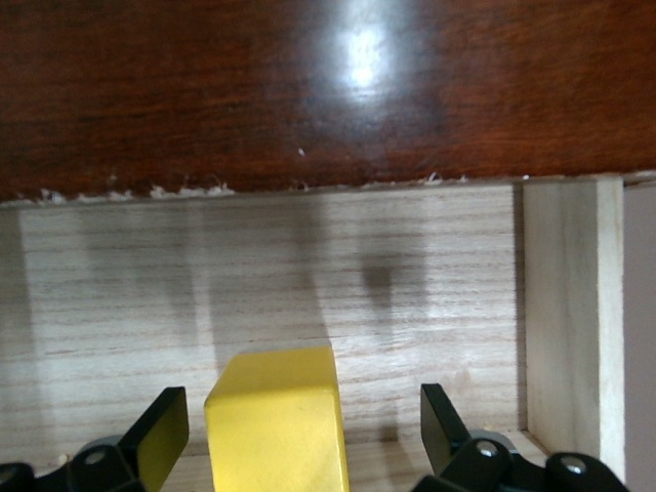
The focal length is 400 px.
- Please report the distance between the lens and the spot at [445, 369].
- That's 19.4 cm.
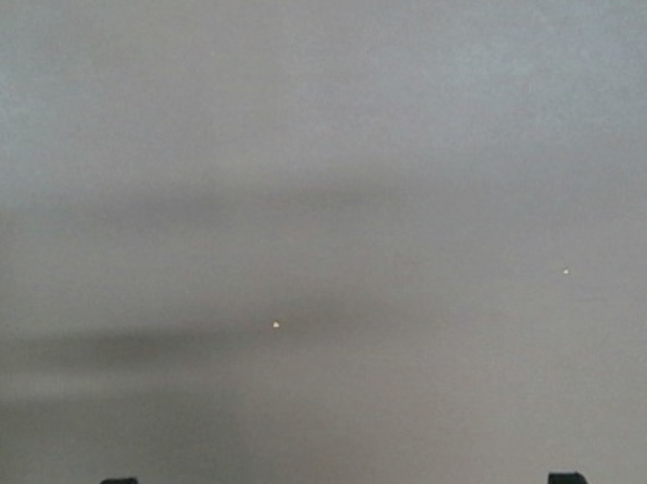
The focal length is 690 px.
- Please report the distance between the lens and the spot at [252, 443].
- That's 61.9 cm.
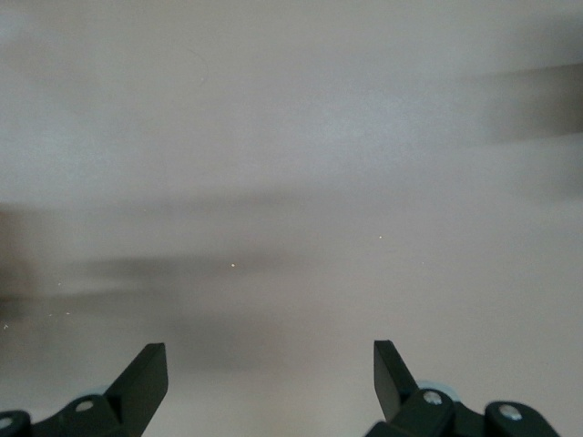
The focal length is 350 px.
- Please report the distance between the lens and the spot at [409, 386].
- That's 11.3 cm.
